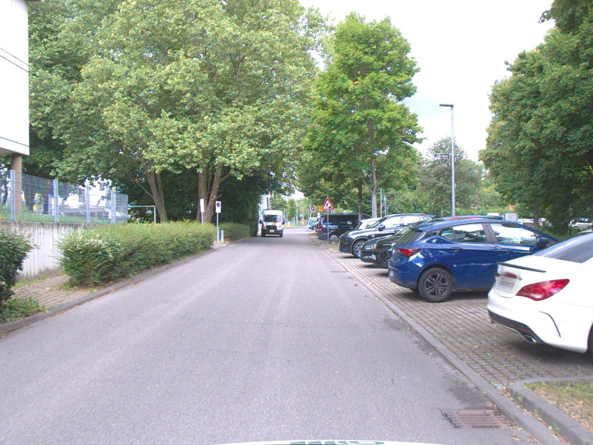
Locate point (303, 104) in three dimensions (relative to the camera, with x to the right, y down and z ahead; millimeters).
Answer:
(516, -8416, 44701)

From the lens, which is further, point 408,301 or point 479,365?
point 408,301

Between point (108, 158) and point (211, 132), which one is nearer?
point (211, 132)

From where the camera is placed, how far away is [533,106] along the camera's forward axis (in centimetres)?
2978

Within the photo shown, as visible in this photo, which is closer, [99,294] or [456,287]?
[456,287]

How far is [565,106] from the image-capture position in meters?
23.4

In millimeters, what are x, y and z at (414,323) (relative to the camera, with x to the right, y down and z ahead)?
(1780, 1452, 8965)

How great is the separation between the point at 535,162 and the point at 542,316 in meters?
22.9

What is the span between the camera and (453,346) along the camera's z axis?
24.4 feet

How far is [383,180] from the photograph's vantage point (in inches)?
1345

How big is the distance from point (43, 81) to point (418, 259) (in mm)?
35210

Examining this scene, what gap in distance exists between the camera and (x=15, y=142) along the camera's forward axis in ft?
66.4

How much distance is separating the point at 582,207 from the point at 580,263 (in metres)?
24.5

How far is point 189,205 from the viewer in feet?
156

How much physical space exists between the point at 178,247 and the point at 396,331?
45.1 ft

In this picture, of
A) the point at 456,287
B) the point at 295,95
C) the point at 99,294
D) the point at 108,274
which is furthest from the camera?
the point at 295,95

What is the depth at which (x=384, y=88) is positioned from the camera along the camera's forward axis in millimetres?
27972

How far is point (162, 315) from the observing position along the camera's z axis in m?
9.94

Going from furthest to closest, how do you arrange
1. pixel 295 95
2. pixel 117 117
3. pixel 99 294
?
pixel 295 95, pixel 117 117, pixel 99 294

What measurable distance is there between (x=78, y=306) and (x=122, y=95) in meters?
27.1

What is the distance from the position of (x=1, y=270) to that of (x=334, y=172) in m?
27.3

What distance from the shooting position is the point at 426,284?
36.3 feet

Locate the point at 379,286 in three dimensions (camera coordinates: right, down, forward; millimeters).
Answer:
(1941, 1435, 14009)
